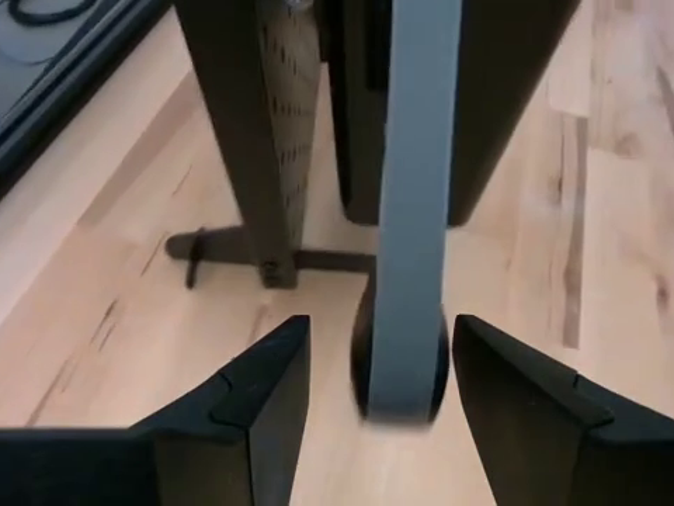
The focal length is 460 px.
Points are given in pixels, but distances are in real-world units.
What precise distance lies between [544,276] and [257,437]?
258 mm

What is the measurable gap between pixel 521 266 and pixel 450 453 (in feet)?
0.402

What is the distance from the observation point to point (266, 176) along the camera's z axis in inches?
6.73

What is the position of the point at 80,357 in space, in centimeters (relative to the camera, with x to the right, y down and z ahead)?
(-13.4, 5.5, 24.0)

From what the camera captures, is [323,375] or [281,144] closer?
[281,144]

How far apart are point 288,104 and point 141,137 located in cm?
18.8

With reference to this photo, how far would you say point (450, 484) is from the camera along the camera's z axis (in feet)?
0.707

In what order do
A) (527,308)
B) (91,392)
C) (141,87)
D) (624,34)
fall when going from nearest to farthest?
(91,392), (527,308), (141,87), (624,34)

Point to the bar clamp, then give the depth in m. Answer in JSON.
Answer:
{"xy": [410, 211], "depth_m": 0.075}

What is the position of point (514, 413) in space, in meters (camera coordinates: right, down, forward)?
(0.031, 0.028, 0.077)

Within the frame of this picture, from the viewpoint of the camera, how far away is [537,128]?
0.343 m

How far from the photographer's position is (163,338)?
24.7 cm

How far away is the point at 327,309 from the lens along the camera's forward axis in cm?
25.9

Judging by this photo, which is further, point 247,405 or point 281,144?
point 281,144

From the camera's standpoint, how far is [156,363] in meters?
0.240

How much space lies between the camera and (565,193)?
31.1 centimetres

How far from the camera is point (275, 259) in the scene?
226 mm

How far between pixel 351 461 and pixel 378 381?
0.541ft
